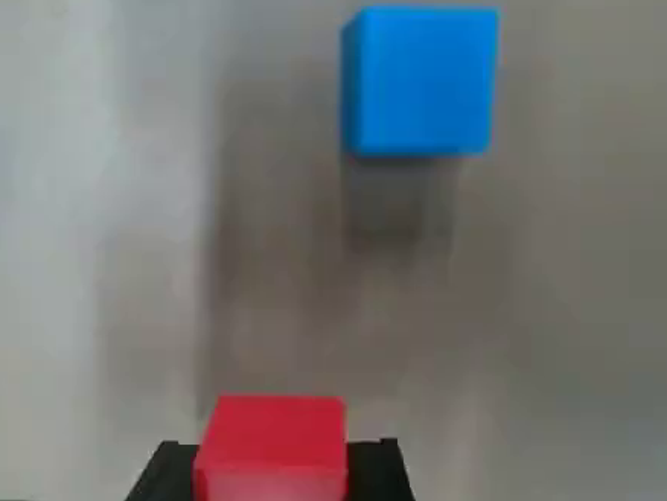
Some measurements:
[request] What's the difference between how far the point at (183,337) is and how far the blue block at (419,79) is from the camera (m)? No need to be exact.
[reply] 0.04
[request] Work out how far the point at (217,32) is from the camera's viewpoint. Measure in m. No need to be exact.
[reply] 0.18
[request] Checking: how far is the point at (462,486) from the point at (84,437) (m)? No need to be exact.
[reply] 0.14
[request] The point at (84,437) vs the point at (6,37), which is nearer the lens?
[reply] point at (6,37)
